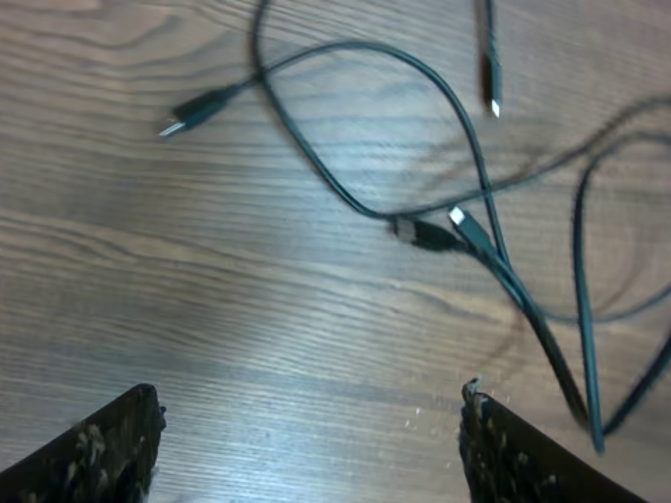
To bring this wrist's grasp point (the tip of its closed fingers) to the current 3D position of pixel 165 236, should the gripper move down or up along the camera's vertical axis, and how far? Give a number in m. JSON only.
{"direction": "up", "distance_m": 0.042}

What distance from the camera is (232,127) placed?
255mm

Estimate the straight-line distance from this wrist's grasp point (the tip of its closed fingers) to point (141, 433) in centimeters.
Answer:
3.4

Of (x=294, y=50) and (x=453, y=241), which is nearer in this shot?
(x=294, y=50)

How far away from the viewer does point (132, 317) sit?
10.25 inches

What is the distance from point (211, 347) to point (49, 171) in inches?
5.28

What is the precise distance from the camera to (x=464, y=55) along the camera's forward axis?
274 mm

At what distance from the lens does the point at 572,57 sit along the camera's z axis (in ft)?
0.94

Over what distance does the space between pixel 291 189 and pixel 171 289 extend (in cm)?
9.2

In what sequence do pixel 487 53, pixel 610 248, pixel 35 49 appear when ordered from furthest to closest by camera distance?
pixel 610 248 → pixel 487 53 → pixel 35 49

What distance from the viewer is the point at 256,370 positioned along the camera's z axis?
27.9cm

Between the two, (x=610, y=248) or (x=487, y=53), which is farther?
(x=610, y=248)

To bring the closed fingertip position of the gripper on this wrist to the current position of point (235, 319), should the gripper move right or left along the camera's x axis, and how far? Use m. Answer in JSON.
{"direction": "left", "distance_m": 0.056}

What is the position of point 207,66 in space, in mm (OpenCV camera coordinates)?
(-71, -102, 248)

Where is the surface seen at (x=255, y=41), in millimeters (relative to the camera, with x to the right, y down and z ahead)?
(-45, -117, 250)

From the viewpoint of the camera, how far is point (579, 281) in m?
0.31

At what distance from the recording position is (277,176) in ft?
0.87

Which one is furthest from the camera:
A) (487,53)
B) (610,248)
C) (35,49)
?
(610,248)

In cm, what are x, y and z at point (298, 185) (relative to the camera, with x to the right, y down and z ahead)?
(-2.2, -3.9, 26.7)

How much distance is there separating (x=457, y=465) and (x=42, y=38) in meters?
0.36

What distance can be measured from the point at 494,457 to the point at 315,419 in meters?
0.23

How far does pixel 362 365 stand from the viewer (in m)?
0.29

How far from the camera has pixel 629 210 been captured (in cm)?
31.1

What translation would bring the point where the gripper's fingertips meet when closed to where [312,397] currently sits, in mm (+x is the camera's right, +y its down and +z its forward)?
(-10, 59, 194)

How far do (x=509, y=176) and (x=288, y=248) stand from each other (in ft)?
0.48

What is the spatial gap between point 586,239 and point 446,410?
0.484ft
